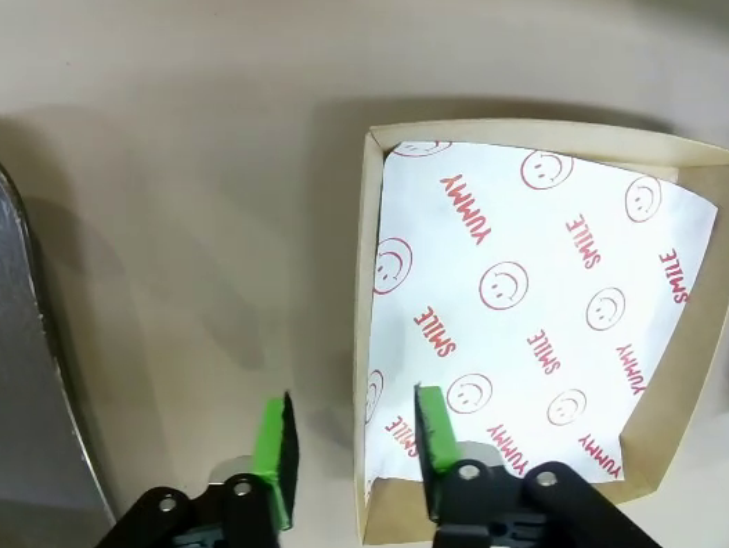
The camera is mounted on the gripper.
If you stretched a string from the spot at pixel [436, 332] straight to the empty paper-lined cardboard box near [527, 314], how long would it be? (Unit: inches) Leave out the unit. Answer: 1.3
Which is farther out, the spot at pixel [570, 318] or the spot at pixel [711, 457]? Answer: spot at pixel [711, 457]
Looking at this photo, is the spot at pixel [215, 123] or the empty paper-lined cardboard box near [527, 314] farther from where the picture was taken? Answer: empty paper-lined cardboard box near [527, 314]
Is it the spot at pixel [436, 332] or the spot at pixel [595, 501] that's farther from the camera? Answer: spot at pixel [436, 332]
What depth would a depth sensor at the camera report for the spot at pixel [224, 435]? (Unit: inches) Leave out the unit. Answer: 7.0
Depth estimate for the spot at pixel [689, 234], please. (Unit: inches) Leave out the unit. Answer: 6.3
